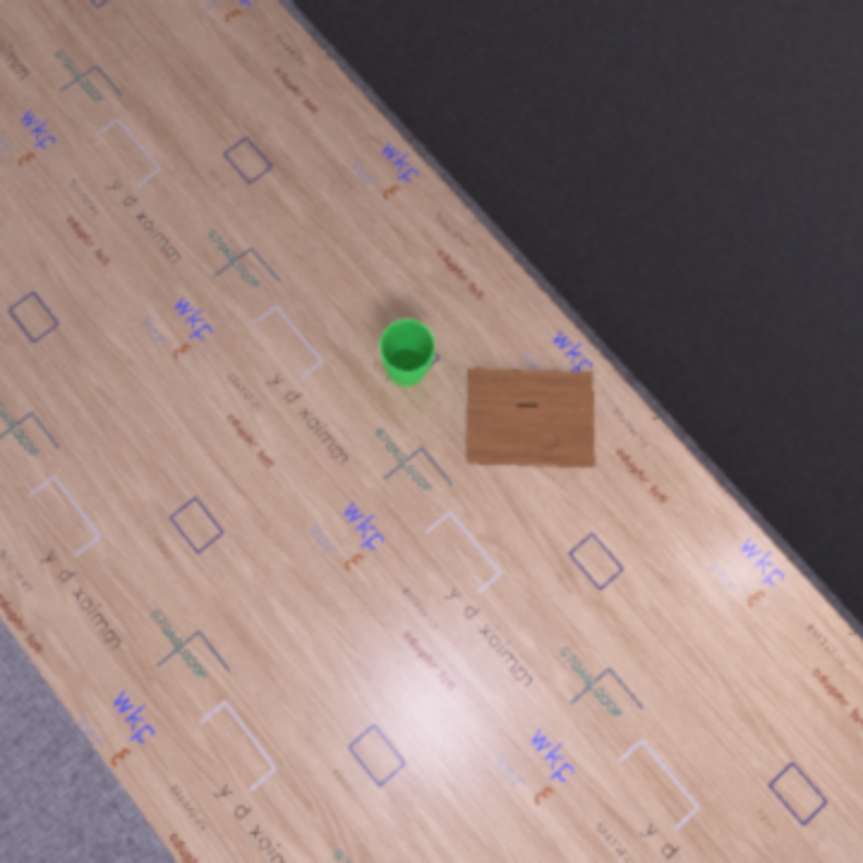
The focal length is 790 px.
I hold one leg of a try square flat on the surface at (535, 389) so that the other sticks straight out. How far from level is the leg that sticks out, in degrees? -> 90°
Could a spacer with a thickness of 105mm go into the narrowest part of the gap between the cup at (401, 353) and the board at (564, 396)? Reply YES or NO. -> NO
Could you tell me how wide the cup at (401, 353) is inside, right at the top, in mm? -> 58mm
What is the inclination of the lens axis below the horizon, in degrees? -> 78°
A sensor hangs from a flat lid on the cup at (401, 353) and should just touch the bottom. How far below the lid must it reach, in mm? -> 85mm
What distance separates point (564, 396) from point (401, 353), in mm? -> 204mm
